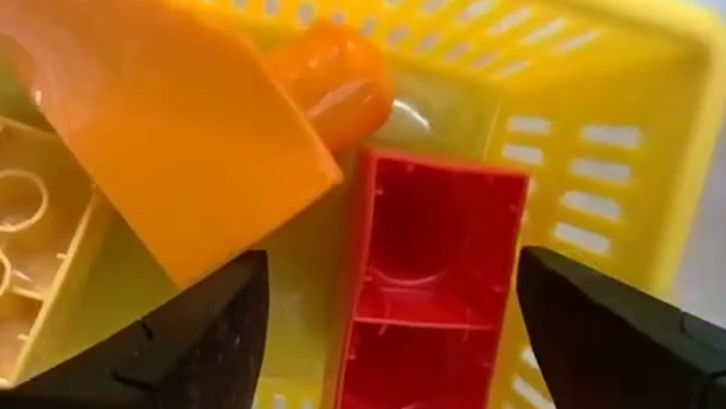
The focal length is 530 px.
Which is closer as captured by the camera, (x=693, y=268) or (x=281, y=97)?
(x=281, y=97)

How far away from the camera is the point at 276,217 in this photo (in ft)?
0.33

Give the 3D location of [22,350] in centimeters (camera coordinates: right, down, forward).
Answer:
(-6.4, 2.8, 10.0)

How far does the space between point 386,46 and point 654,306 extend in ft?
0.26

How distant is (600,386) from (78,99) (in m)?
0.10

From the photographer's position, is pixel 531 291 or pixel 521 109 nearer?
pixel 531 291

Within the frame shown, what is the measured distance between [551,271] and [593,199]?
2.6 centimetres

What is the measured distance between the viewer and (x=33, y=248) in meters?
0.11

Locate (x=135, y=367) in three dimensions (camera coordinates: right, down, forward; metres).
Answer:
(-0.026, 0.019, 0.062)

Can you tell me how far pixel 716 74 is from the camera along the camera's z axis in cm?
9.0

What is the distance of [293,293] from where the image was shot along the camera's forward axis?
0.14 meters

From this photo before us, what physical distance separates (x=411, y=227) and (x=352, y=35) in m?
0.04

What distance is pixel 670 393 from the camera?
0.07m

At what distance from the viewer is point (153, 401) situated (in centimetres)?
5.7

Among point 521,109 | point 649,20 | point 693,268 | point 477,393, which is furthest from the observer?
point 693,268

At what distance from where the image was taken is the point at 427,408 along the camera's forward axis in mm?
114

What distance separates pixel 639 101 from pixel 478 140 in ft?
0.14

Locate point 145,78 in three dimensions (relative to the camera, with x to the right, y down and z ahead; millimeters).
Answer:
(-39, -23, 94)

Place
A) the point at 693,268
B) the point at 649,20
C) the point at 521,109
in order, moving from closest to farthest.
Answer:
the point at 649,20, the point at 521,109, the point at 693,268

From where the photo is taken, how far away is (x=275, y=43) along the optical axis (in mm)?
125

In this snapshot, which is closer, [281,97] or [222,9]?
[281,97]

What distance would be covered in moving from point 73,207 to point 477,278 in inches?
3.34

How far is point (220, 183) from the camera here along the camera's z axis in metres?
0.10
